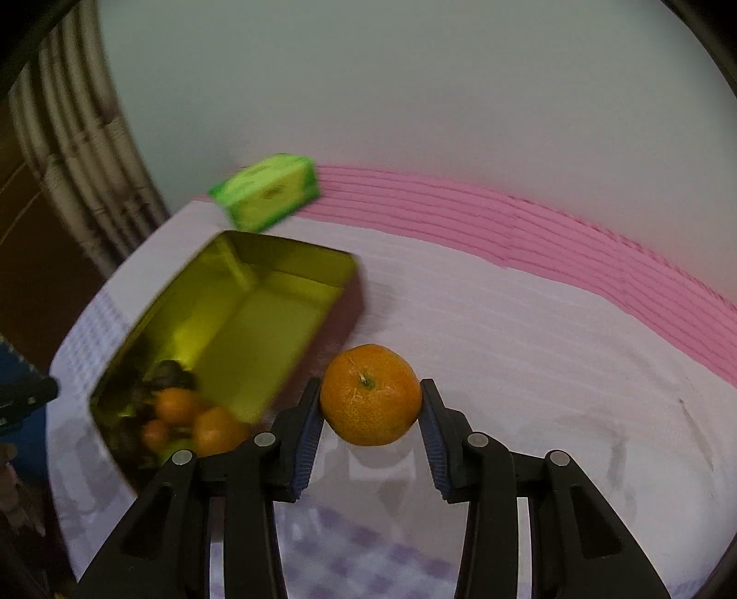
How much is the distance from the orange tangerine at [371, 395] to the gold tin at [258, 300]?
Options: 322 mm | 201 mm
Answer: 201 mm
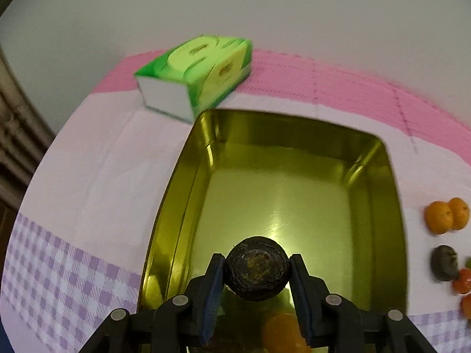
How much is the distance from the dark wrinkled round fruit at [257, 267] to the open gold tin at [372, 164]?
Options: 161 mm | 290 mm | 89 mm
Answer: 161 mm
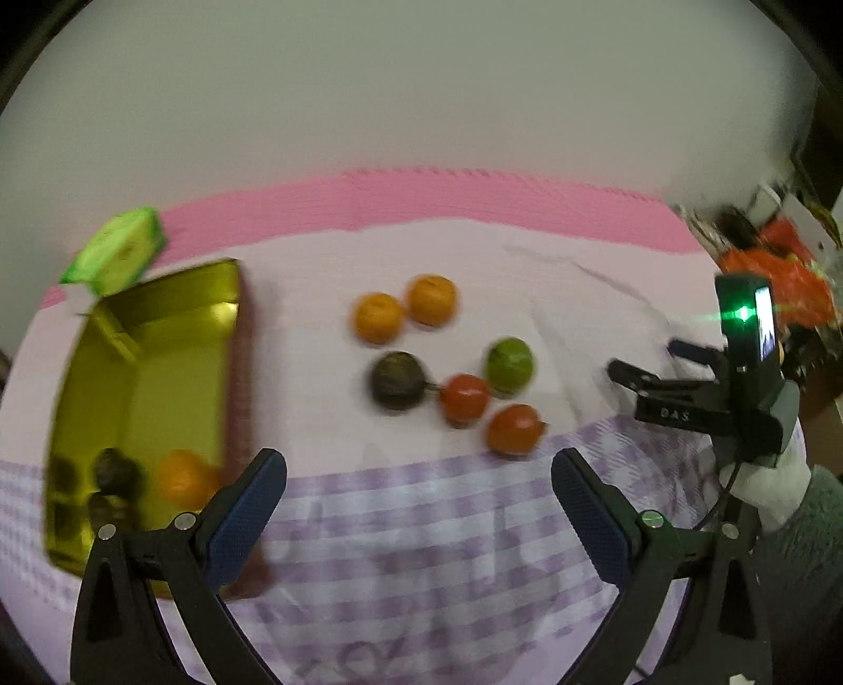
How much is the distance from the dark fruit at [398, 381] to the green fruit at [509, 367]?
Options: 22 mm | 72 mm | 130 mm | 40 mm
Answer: 72 mm
